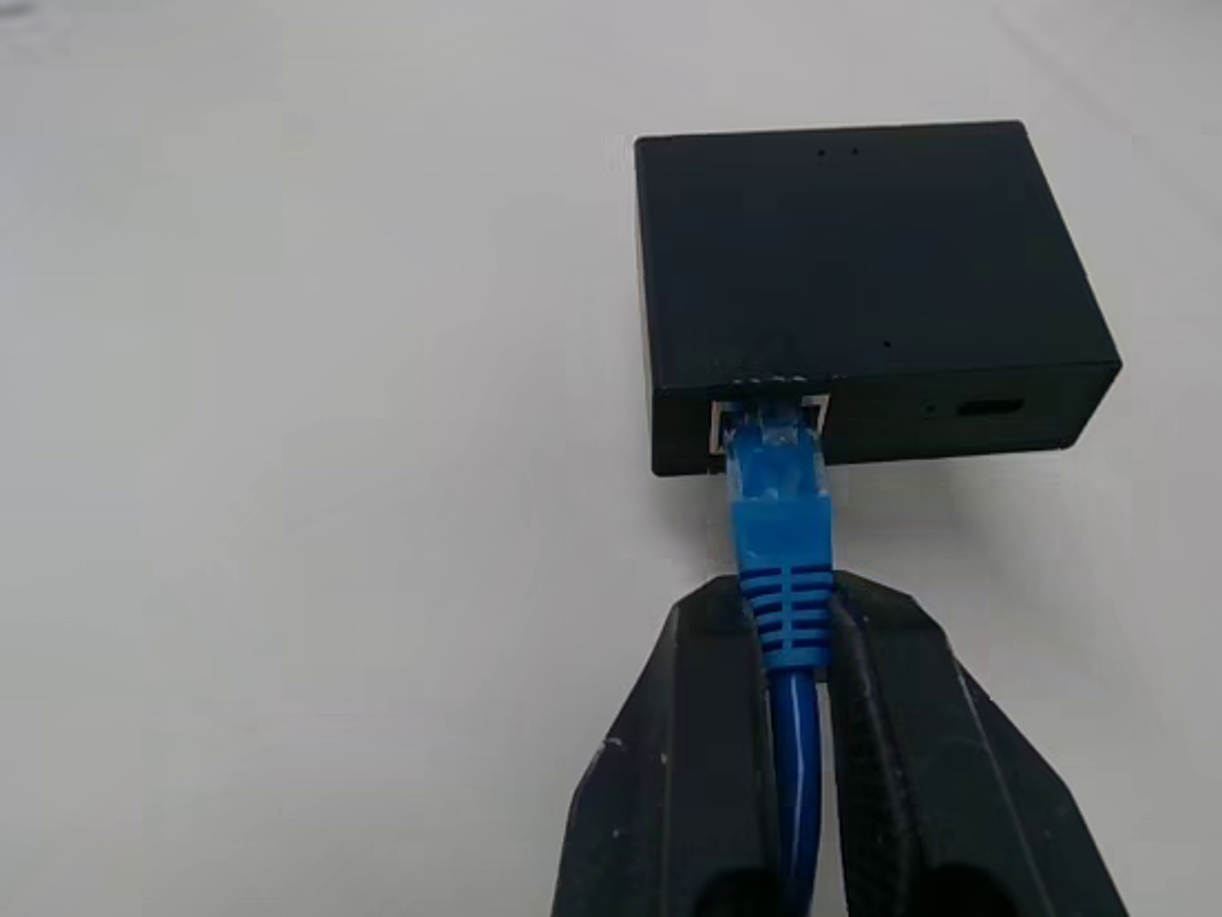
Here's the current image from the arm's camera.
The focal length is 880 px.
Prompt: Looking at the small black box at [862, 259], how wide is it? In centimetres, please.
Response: That'd be about 6 cm.

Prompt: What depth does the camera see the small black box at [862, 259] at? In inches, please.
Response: 4 in from the camera.

